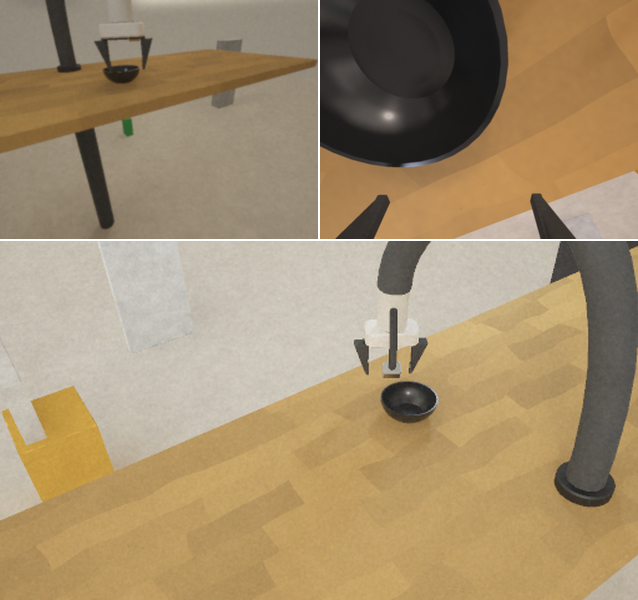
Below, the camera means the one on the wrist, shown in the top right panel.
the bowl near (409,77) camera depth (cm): 11.0
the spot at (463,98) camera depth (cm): 10.5
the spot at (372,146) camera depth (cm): 10.2
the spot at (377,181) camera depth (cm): 16.3
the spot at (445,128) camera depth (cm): 10.7
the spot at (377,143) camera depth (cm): 10.4
